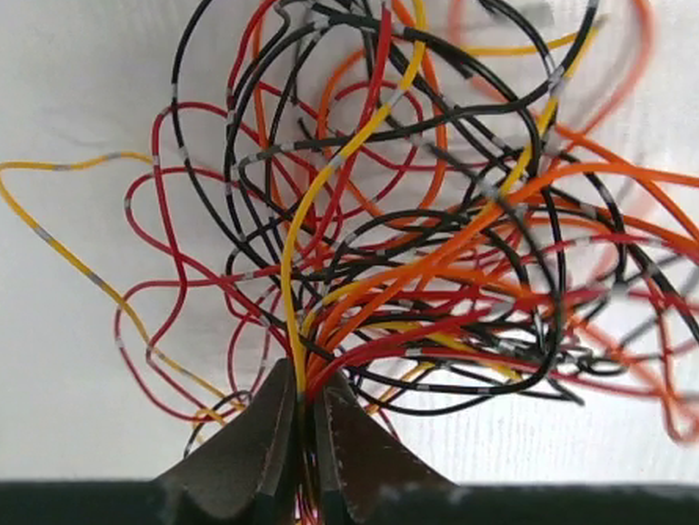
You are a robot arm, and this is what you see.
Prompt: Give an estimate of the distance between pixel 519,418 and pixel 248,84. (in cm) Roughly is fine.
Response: 14 centimetres

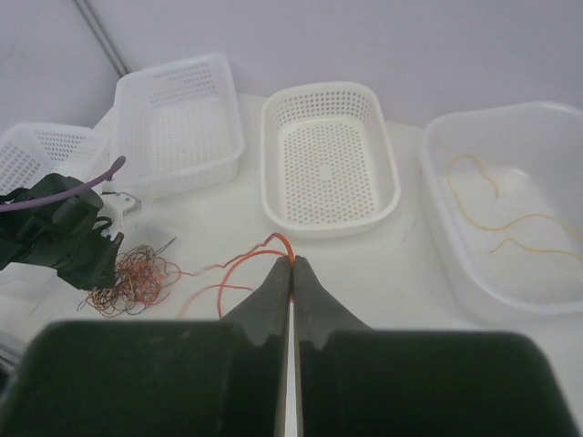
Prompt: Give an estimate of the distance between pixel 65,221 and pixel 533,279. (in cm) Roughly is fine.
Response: 71 centimetres

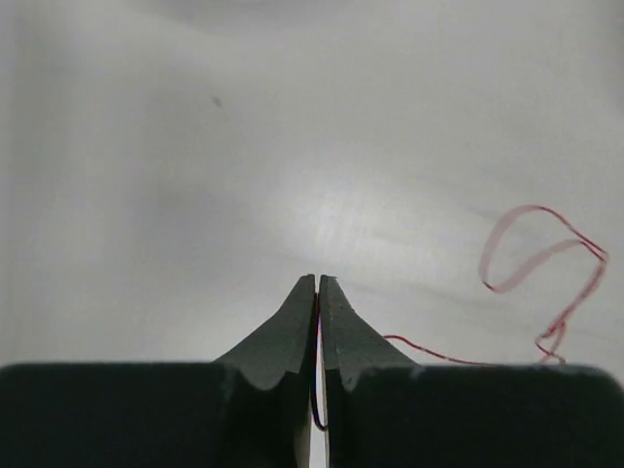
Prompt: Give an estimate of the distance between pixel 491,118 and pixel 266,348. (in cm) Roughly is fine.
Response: 27 centimetres

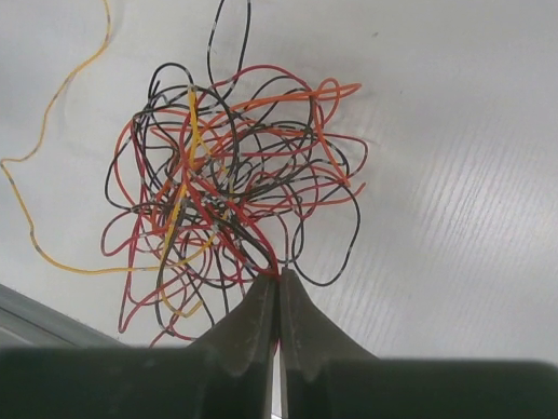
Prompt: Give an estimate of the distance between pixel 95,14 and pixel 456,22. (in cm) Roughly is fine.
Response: 23 centimetres

